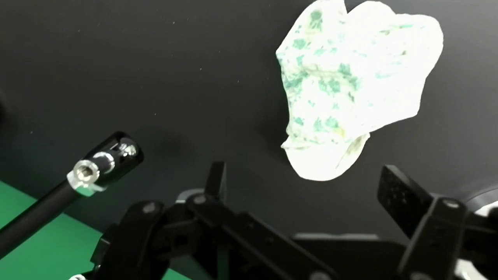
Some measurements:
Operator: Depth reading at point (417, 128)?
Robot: 319 millimetres
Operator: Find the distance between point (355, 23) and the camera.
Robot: 277 millimetres
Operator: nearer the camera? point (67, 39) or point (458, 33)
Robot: Point (458, 33)
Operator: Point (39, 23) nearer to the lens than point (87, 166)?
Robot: Nope
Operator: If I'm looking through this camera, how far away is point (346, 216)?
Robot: 383 millimetres
